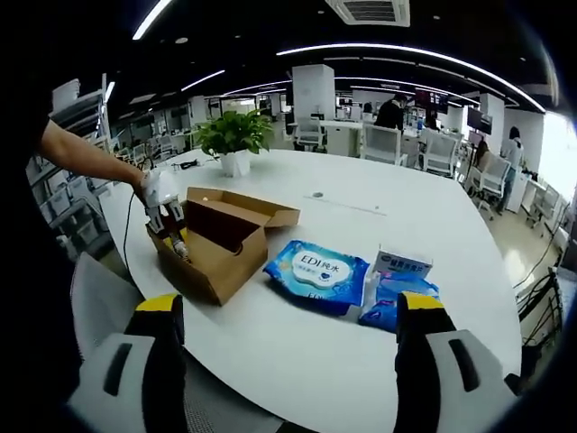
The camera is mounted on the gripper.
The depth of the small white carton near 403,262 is 30.7 centimeters.
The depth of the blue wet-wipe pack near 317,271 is 33.1 centimeters.
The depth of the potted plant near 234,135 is 76.8 centimeters.
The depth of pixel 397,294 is 25.2 centimeters.
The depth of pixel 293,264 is 35.2 centimeters.
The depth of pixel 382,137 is 178.8 centimeters.
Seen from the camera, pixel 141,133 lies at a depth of 468.3 centimeters.
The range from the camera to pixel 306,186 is 74.7 centimeters.
